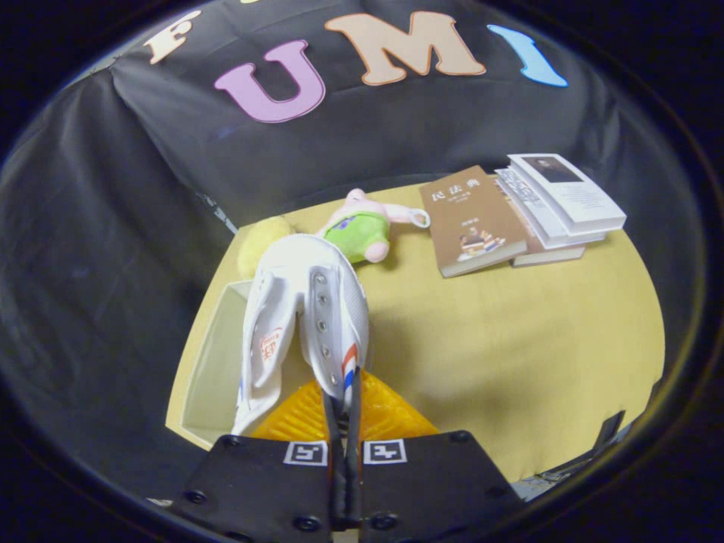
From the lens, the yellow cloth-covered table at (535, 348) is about 30 cm away.
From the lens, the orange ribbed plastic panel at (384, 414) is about 9 cm away.
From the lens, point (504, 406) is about 26 cm away.
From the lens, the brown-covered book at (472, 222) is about 42 cm away.
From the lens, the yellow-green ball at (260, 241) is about 51 cm away.
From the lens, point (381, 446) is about 6 cm away.
